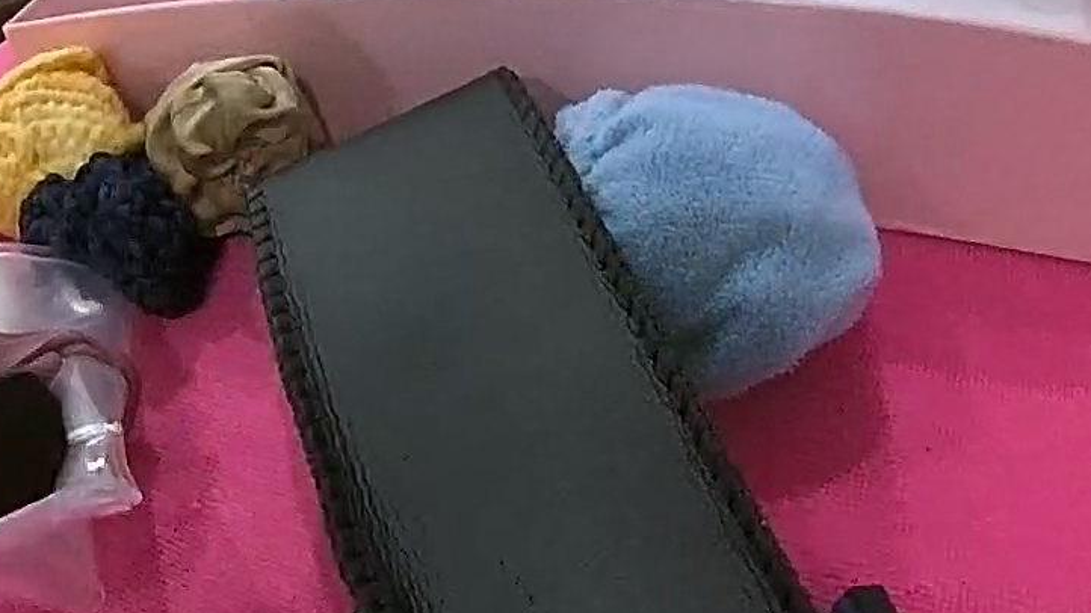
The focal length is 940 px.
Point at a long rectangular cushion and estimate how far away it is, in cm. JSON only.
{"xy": [540, 488], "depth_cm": 10.4}
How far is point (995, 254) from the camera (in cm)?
16.2
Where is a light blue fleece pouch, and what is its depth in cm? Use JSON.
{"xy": [721, 246], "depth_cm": 12.8}
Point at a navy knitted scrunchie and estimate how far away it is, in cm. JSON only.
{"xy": [117, 231], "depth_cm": 16.0}
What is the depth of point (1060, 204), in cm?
15.0
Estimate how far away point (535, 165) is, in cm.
13.6
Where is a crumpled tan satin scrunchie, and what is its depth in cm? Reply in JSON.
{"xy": [230, 126], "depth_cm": 16.3}
